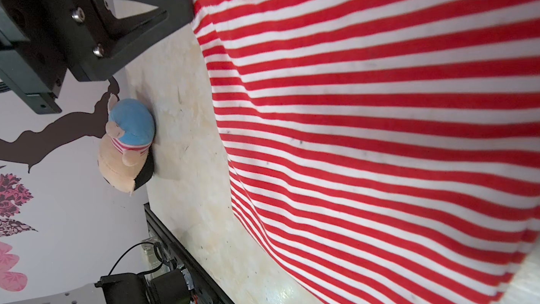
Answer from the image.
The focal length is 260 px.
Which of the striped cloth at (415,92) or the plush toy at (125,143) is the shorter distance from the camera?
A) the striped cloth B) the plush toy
A) the striped cloth
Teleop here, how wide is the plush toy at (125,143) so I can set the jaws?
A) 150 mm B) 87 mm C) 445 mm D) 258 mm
B) 87 mm
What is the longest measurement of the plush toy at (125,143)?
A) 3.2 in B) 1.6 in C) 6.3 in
C) 6.3 in
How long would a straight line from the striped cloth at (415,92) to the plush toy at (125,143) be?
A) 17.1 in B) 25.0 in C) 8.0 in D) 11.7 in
A) 17.1 in
